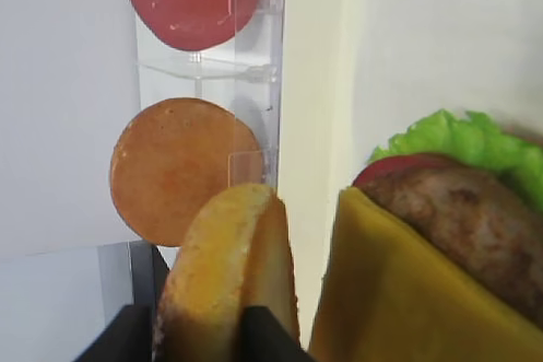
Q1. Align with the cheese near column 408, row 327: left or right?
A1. right

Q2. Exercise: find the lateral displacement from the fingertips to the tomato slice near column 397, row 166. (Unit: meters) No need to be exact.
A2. right 0.06m

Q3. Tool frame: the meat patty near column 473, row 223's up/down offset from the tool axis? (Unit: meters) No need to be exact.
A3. up 0.02m

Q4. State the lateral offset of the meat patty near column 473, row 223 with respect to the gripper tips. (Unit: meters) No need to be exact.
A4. right 0.07m

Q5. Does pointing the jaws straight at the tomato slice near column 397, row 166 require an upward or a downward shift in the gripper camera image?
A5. up

